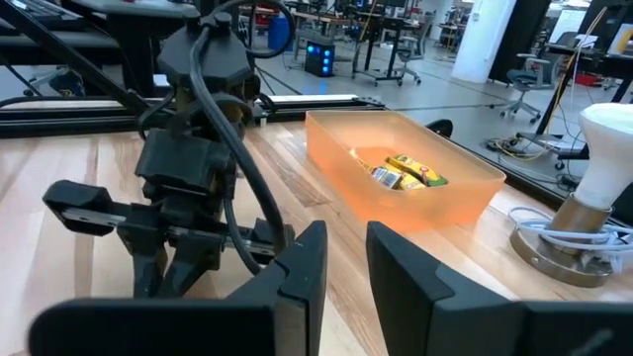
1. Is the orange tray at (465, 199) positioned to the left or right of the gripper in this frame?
Right.
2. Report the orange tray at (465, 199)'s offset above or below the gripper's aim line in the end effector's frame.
Down: 102 mm.
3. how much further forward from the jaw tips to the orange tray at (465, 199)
258 mm.
